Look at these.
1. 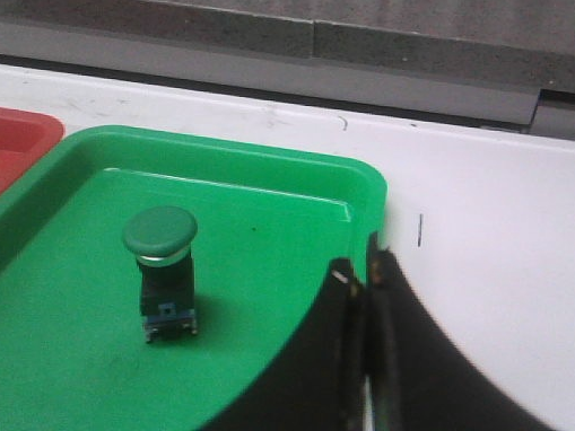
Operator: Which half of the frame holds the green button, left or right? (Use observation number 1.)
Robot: left
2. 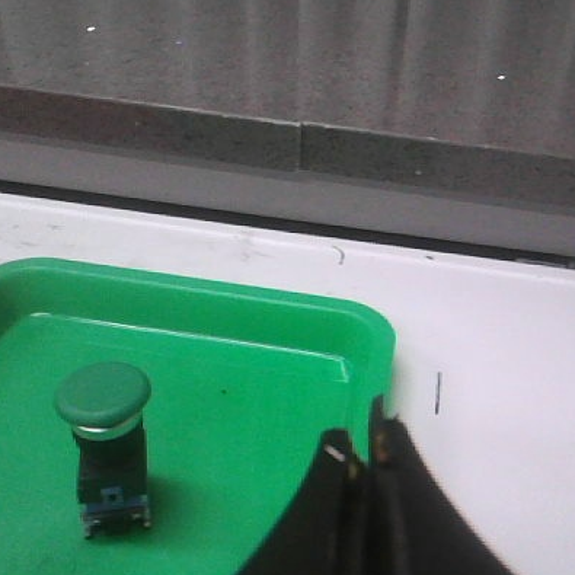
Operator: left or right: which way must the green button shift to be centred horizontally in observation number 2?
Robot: right
